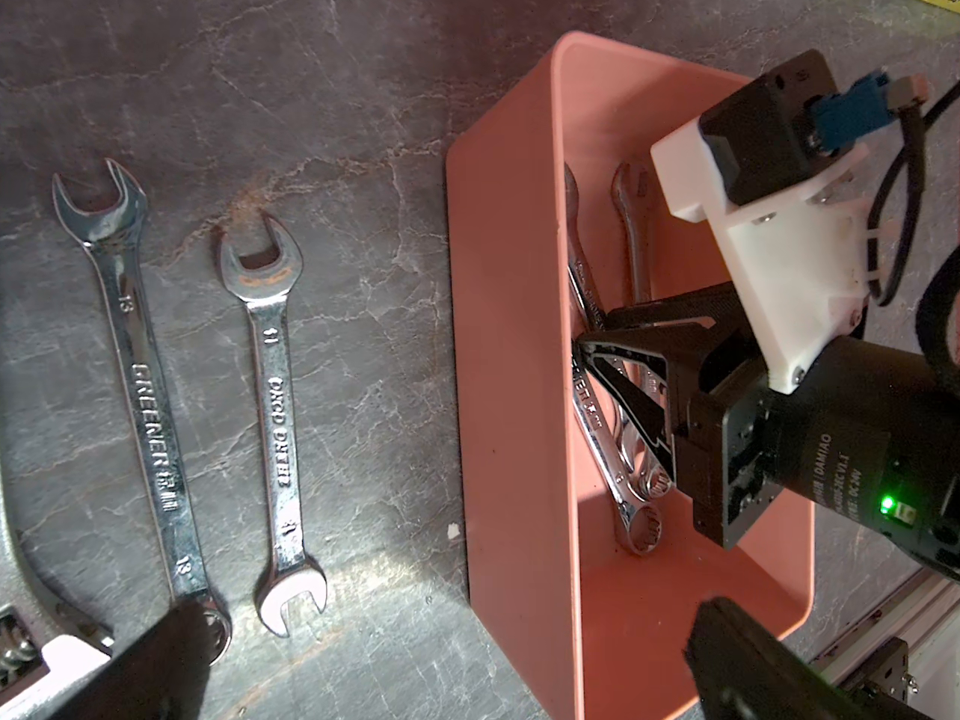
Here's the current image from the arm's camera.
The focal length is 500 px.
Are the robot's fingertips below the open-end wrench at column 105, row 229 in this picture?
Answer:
Yes.
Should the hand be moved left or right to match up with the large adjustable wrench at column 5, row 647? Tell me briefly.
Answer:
left
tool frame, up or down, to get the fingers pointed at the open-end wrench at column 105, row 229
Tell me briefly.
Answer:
Shift up.
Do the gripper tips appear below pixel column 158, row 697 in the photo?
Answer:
No.
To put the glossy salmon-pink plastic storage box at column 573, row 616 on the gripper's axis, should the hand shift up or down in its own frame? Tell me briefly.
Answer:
Go down.
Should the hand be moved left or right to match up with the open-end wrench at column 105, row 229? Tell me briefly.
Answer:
left
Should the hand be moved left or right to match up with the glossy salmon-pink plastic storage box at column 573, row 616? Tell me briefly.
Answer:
right
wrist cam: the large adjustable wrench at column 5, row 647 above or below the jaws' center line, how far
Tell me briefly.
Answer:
You need 5.7 centimeters down.
